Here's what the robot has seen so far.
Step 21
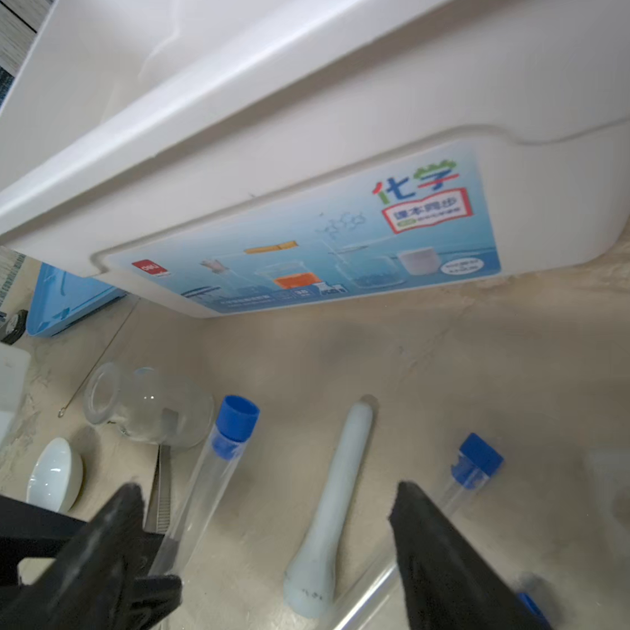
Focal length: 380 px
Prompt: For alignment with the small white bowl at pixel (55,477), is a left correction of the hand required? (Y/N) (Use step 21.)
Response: Y

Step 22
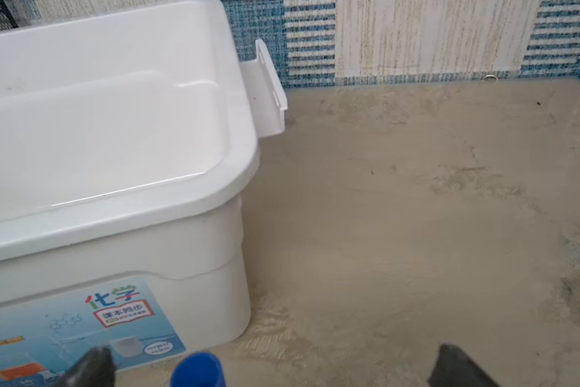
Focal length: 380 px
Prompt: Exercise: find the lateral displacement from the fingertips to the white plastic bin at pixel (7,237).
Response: Left by 0.103 m

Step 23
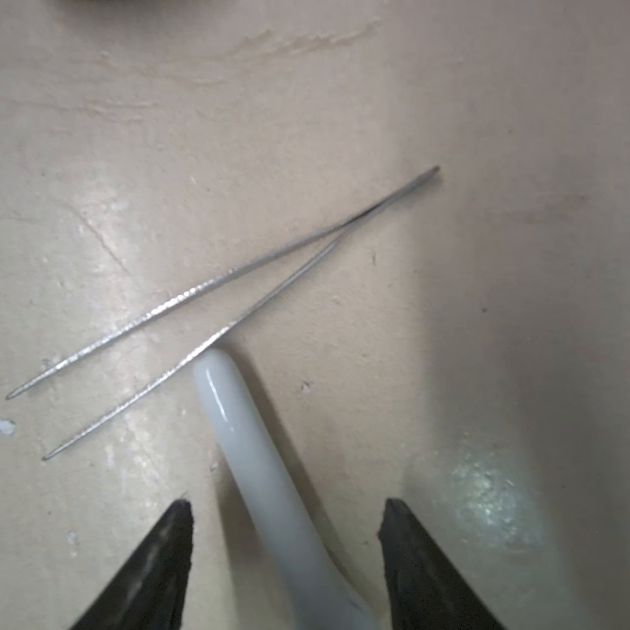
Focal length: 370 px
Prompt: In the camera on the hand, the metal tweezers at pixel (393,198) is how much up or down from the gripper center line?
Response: Up by 0.068 m

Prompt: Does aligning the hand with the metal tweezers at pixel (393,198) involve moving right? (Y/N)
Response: Y

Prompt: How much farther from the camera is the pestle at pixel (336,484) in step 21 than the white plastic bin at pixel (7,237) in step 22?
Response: 0.054 m

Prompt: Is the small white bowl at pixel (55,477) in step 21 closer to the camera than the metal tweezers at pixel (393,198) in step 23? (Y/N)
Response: N

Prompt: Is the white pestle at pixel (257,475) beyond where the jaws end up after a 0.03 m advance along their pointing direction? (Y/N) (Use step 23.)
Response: N

